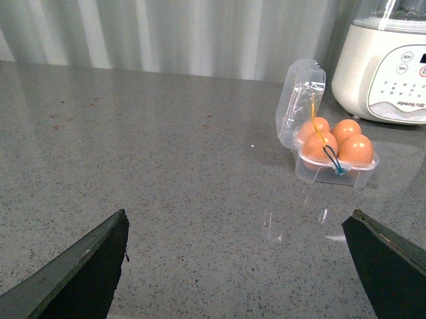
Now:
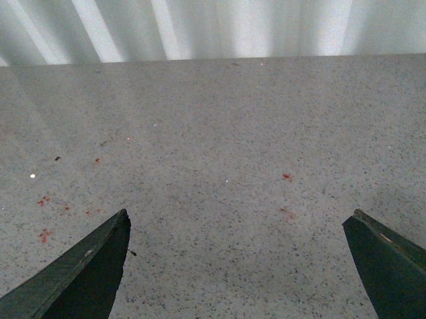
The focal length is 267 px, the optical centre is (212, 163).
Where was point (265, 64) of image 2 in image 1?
[207, 81]
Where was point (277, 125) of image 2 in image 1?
[208, 101]
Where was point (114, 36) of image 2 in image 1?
[107, 49]
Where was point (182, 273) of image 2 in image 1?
[144, 141]
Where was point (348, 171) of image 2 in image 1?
[243, 117]
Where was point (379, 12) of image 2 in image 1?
[273, 57]
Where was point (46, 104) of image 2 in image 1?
[49, 80]
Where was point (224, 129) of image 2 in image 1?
[176, 99]
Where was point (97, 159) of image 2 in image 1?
[91, 104]
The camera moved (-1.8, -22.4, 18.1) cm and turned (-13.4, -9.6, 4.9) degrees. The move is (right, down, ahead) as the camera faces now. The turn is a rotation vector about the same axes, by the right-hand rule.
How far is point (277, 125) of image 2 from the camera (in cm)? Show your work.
Same point in image 1: (208, 101)
Lens distortion: small
Without the rotation = (208, 101) rotated by (13.4, 9.6, -4.9) degrees = (246, 28)
Shift in y = 28 - 125 = -97 px
Pixels from centre = 28 - 163 = -135 px
Depth = (focal length * move down - pixels from centre * move ahead) / shift = (267 * (-22.4) - (-135) * 18.1) / (-97) = (-5980.8 - (-2443.5)) / (-97) = -3537.3 / (-97) = 36.5 cm
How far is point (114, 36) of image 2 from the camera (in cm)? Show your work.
Same point in image 1: (107, 49)
Lens distortion: small
Without the rotation = (107, 49) rotated by (13.4, 9.6, -4.9) degrees = (133, -16)
Shift in y = -16 - 36 = -52 px
Pixels from centre = -16 - 163 = -179 px
Depth = (focal length * move down - pixels from centre * move ahead) / shift = (267 * (-22.4) - (-179) * 18.1) / (-52) = (-5980.8 - (-3239.9)) / (-52) = -2740.9 / (-52) = 52.7 cm
